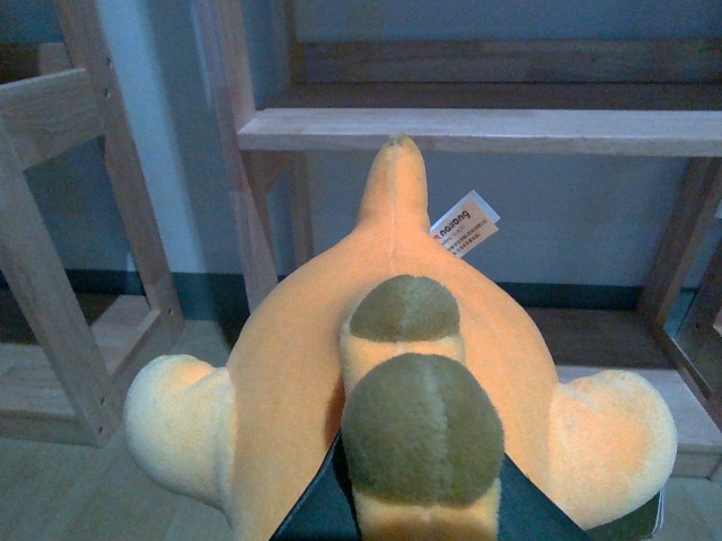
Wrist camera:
Prompt: How far from the camera would you say the wooden shelf board @ (x=509, y=131) is? [meters]
Response: 0.424 m.

Prompt: delta depth the surface at (x=87, y=74) vs the surface at (x=267, y=256)? [meters]
Response: 0.083 m.

Prompt: Has the surface at (x=60, y=68) got more than 1.2 m of space between it and the camera? (yes/no)
Response: No.

Prompt: distance from camera to the surface at (x=586, y=477)? [meters]
Response: 0.133 m.

Prompt: Which one's further back, the surface at (x=300, y=62) or the surface at (x=645, y=392)?
Response: The surface at (x=300, y=62).

Prompt: What's the depth of the surface at (x=475, y=135) in this frame? [meters]
Response: 0.416 m.

